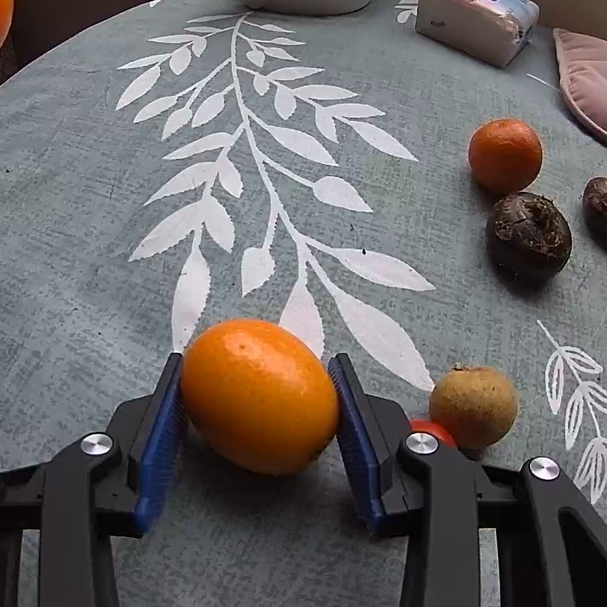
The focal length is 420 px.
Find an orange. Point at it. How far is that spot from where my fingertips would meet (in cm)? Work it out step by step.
Where the fingertips would meet: at (259, 376), depth ≈ 12.9 cm
Orange: at (258, 393), depth ≈ 9.5 cm
Ahead = object depth − fingertip depth = 9.5 − 12.9 = -3.4 cm
Right of the fingertips ≈ -0.1 cm
Down from the fingertips ≈ -0.5 cm
Straight-line distance = √(ahead² + right² + down²) = √((-3.4)² + (-0.1)² + (-0.5)²) = 3.4 cm
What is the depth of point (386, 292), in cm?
15.2
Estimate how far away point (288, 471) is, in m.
0.100
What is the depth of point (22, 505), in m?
0.061
